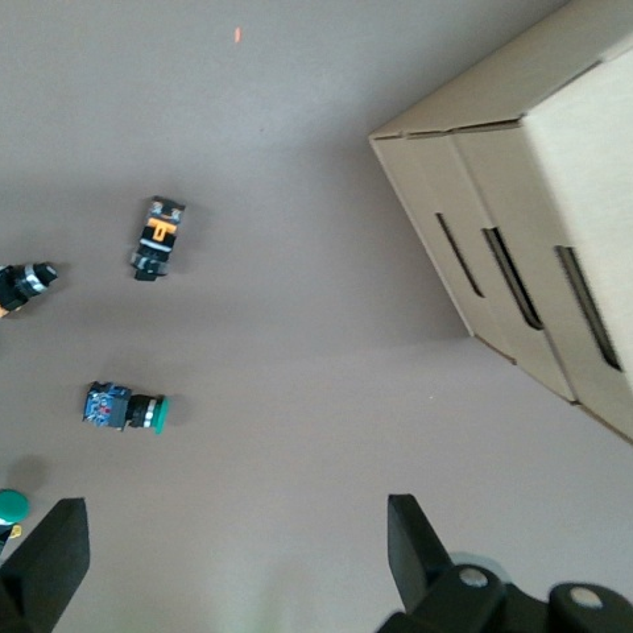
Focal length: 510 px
L/R of the cardboard box seen at x=566, y=128 w.r.t. gripper	right
tool tip to the cardboard box seen at x=566, y=128 along axis	9.4 centimeters
